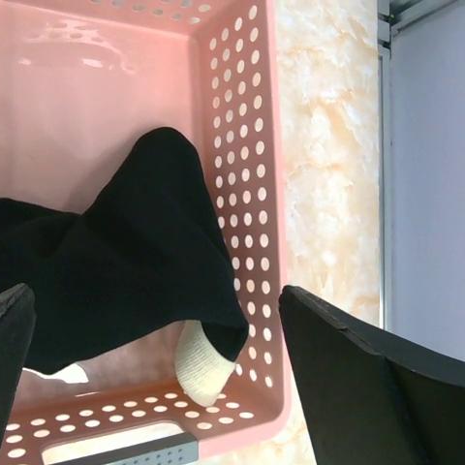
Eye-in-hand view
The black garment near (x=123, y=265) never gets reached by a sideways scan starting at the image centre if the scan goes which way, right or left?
right
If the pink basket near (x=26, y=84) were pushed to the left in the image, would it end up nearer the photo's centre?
no
